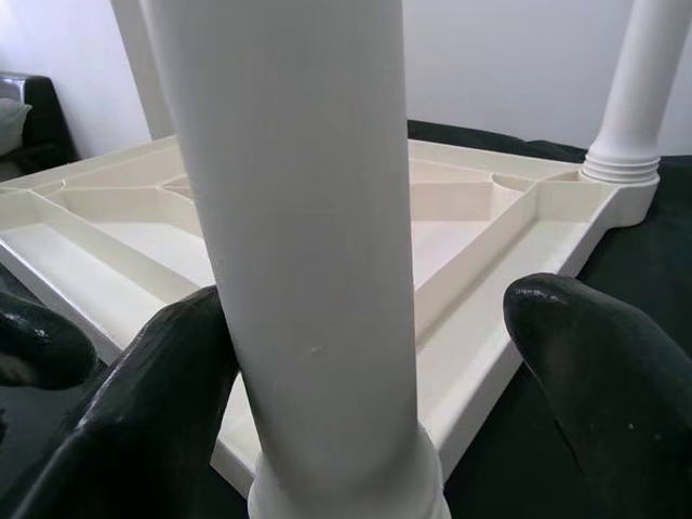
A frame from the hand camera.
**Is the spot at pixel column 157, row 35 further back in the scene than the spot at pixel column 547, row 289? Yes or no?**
no

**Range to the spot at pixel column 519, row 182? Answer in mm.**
349 mm

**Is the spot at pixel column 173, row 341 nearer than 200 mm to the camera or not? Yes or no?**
yes

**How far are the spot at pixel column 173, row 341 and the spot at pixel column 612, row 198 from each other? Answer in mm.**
326 mm

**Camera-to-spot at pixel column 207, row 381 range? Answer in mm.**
72 mm

